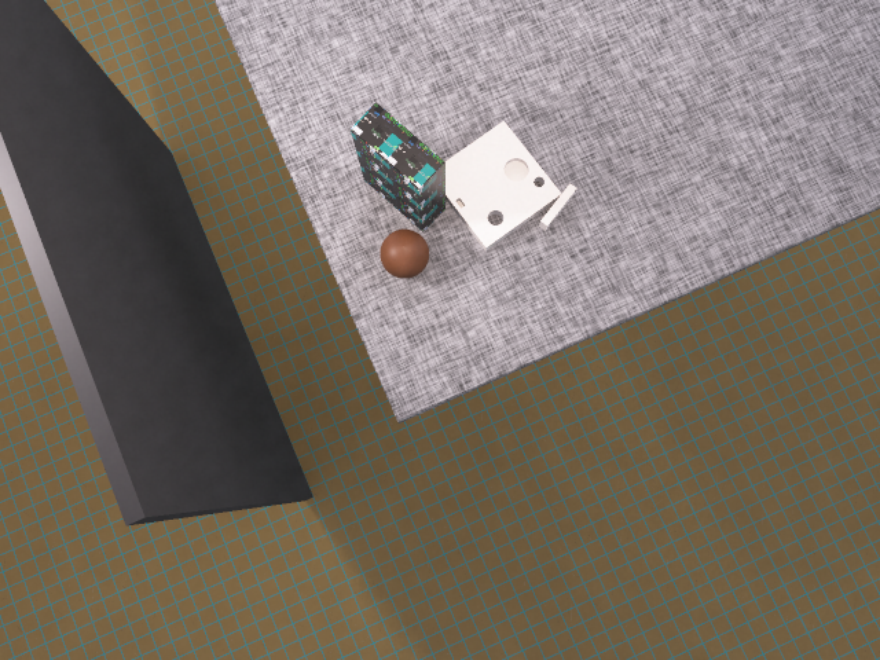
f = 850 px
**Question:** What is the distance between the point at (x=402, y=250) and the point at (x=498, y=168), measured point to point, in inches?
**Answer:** 7.5

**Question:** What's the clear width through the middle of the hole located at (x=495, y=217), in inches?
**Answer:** 0.9

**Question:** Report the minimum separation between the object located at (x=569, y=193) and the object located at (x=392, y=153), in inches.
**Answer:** 5.2

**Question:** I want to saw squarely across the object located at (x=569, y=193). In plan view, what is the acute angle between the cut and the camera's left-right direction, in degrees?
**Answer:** 40

